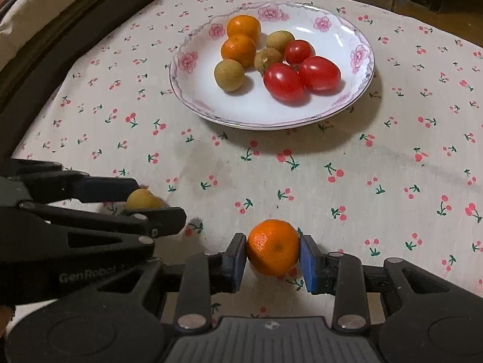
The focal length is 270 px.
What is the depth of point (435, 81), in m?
0.24
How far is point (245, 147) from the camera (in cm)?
21.8
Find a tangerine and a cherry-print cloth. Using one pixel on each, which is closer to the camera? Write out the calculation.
Tangerine: pixel (273, 241), depth ≈ 13.7 cm
Cherry-print cloth: pixel (428, 173), depth ≈ 19.6 cm
Comparison: 13.7 < 19.6
Answer: tangerine
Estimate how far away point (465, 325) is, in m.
0.05
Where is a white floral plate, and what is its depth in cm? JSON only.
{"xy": [249, 107], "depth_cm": 22.9}
